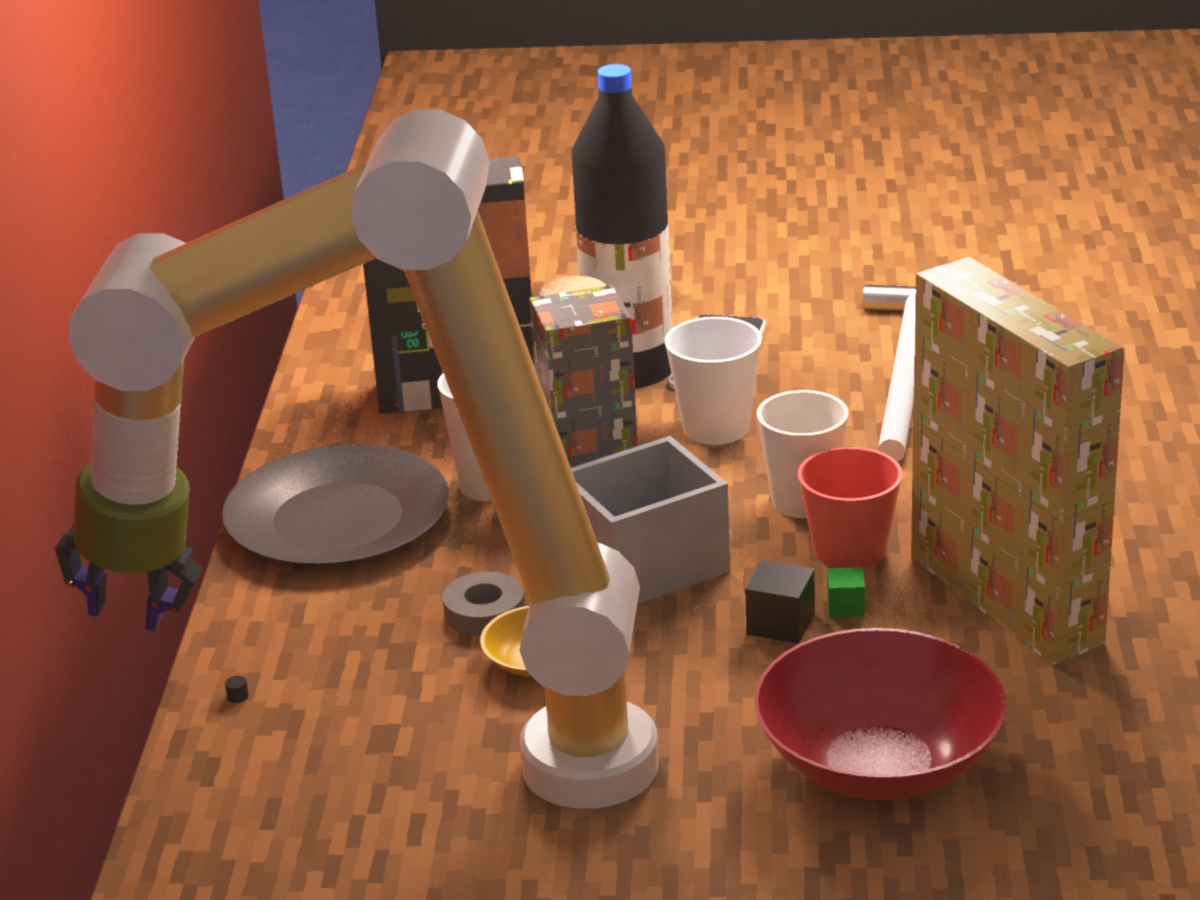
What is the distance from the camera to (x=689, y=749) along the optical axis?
1.884 m

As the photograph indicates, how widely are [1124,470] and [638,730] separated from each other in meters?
0.598

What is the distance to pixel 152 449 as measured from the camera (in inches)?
67.79

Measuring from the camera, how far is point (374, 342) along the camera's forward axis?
2.323 metres

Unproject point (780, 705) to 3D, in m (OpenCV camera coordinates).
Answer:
(0.137, 0.195, 1.870)

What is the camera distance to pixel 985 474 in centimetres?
195.8

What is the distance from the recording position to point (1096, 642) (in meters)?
1.968

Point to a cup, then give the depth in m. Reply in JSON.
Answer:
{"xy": [850, 504], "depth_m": 2.040}

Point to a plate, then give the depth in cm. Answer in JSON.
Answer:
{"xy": [335, 503], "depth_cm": 221.6}

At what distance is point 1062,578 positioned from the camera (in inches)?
75.36

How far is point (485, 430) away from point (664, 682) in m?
0.359

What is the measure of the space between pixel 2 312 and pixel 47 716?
0.377 m

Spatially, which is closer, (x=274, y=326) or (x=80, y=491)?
(x=80, y=491)

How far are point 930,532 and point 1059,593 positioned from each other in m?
0.167

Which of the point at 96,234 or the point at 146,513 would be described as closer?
the point at 146,513

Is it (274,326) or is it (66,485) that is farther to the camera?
(274,326)

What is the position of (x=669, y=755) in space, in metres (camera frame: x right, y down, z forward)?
(0.053, 0.234, 1.878)

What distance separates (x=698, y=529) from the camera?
205.7 centimetres

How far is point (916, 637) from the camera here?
1900 millimetres
